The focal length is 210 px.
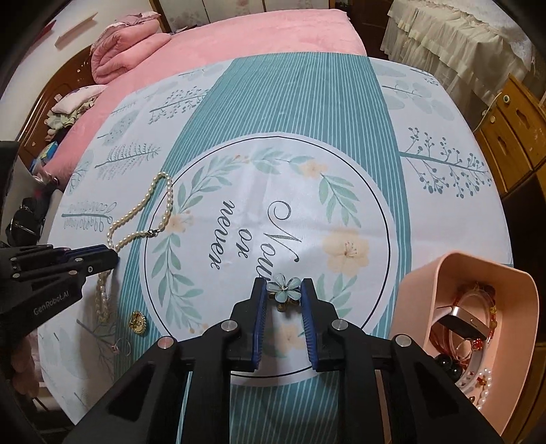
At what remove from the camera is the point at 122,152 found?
0.215m

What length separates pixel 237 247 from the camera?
145 mm

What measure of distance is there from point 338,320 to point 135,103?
1.533ft

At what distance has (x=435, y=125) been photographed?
16.9 cm

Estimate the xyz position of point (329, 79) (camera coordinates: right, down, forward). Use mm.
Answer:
(61, -198, 209)

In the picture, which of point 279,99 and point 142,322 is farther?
point 279,99

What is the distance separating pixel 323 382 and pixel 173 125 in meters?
0.302

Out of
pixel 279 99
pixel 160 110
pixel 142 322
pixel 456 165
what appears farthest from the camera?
pixel 160 110

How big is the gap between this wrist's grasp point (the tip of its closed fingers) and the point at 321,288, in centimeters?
2.4

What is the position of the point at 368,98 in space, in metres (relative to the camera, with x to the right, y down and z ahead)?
(0.100, -0.158, 0.190)

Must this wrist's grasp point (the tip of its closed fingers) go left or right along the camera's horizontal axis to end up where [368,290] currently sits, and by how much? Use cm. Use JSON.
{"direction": "right", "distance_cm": 5.5}

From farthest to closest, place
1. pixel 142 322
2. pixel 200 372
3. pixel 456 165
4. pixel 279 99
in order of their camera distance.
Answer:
pixel 279 99
pixel 456 165
pixel 142 322
pixel 200 372

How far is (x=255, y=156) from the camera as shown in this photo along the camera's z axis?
17.2 centimetres

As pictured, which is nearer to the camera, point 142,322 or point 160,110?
point 142,322

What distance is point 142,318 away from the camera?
0.426 ft

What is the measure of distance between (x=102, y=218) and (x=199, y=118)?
16.6cm

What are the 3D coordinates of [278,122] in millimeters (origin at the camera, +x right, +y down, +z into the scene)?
(-4, -111, 185)

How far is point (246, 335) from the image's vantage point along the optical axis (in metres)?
0.075

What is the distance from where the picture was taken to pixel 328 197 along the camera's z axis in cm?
15.1

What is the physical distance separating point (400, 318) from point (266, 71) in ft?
1.069

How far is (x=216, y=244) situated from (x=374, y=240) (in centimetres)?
11.3

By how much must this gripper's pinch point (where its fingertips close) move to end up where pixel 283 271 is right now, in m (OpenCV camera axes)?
(0.000, -0.013, 0.007)

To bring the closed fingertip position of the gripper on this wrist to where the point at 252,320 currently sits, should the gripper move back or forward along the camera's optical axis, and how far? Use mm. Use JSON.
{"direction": "back", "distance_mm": 45}

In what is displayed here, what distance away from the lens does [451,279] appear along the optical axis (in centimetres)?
10.7

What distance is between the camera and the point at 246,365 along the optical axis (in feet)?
0.214

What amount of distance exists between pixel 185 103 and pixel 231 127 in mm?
113

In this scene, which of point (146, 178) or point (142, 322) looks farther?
point (146, 178)
